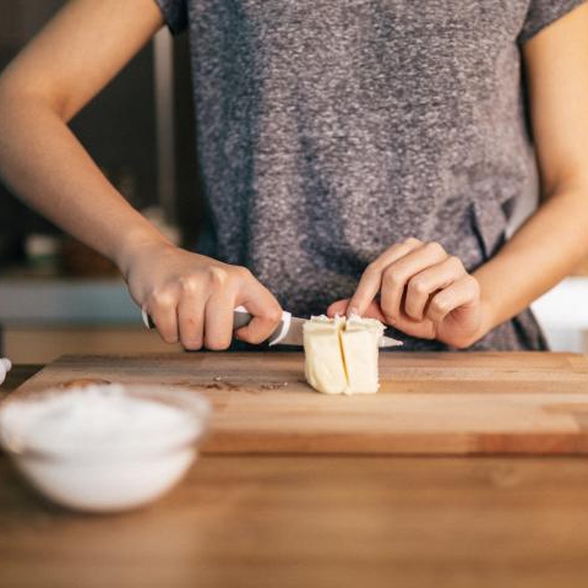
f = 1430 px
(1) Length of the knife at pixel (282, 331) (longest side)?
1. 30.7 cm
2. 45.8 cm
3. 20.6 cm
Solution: 3
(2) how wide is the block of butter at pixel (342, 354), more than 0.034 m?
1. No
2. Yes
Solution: 2
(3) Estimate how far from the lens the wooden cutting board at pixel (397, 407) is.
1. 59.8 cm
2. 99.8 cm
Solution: 2
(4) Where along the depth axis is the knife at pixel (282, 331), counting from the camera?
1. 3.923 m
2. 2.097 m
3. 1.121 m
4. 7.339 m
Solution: 3
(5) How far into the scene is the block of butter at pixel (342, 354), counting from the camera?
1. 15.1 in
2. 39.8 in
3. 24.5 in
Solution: 2
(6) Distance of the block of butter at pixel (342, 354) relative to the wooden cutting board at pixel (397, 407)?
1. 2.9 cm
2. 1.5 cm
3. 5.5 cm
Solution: 3
